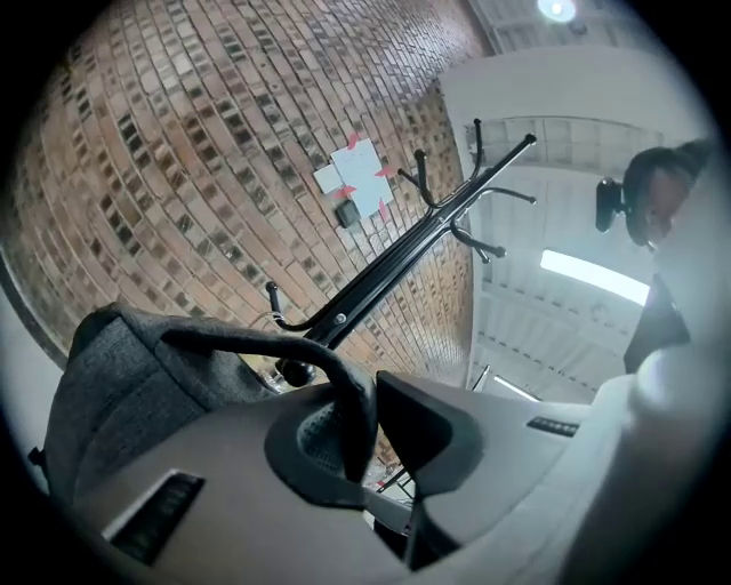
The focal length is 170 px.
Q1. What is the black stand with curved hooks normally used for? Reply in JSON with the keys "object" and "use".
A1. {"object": "coat rack", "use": "hanging coats, hats and bags"}

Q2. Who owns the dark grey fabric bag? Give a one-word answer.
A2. Unknown

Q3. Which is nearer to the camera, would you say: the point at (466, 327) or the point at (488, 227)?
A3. The point at (488, 227).

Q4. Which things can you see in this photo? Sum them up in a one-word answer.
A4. Furnishings

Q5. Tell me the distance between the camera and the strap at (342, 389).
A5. Roughly 0.084 m.

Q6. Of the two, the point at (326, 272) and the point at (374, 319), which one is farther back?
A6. The point at (374, 319).

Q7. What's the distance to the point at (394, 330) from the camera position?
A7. Roughly 1.116 m.

